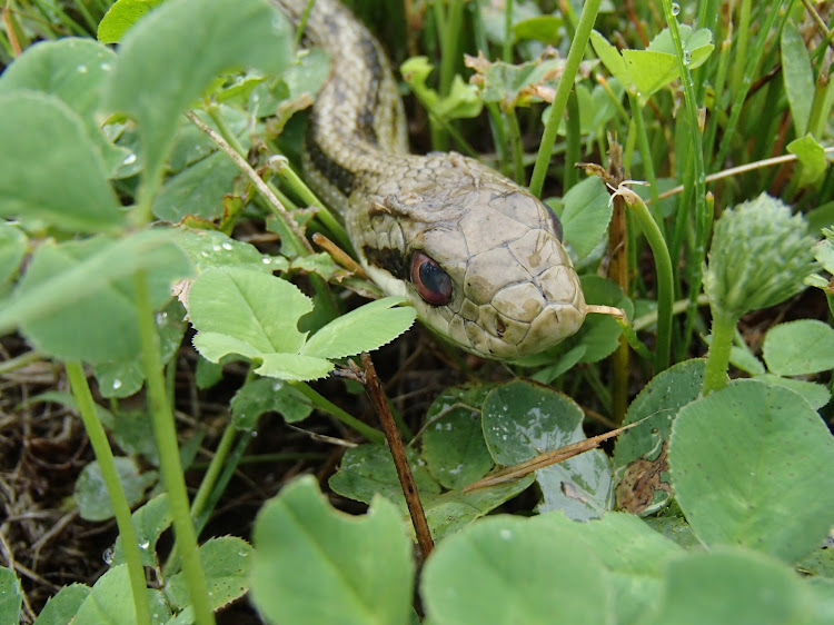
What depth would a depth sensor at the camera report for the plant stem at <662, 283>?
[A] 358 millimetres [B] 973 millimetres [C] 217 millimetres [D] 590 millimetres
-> C
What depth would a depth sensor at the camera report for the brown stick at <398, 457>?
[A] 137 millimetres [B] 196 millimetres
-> B
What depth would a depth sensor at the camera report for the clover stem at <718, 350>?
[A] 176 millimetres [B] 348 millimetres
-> A
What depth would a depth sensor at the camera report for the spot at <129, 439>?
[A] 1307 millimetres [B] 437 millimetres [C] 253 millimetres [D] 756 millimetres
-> C
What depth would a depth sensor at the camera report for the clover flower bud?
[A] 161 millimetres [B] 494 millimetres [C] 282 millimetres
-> A
